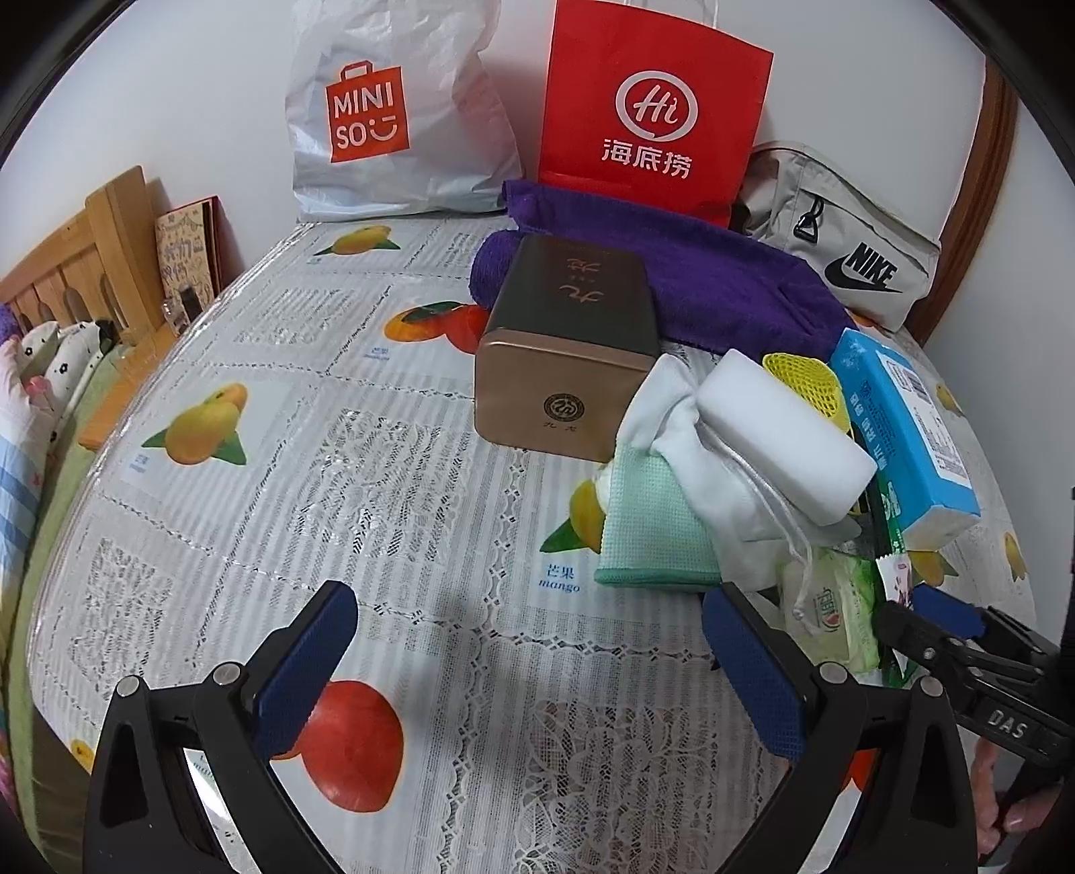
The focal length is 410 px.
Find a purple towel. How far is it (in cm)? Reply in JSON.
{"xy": [706, 268], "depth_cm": 36.2}
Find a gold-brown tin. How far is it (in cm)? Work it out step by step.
Location: (572, 350)
Edge pixels: (484, 331), (652, 366)
Size in pixels = sqrt((652 - 484)**2 + (366 - 331)**2) = 172 px
True size ~ 7.1 cm
Distance = focal length * true size / size in pixels = 410 * 7.1 / 172 = 16.9 cm
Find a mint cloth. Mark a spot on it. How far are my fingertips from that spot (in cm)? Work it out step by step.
Where the fingertips would meet: pixel (530, 574), depth ~ 13.1 cm
Mint cloth: pixel (644, 530), depth ~ 16.2 cm
Ahead = object depth - fingertip depth = 16.2 - 13.1 = 3.1 cm
Right of the fingertips ~ 4.6 cm
Down from the fingertips ~ -0.9 cm
Straight-line distance = sqrt(ahead**2 + right**2 + down**2) = sqrt(3.1**2 + 4.6**2 + (-0.9)**2) = 5.6 cm
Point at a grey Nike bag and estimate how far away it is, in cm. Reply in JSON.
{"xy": [846, 255], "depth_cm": 34.6}
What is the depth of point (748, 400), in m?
0.148
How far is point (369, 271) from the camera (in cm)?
29.7
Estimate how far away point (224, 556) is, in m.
0.151
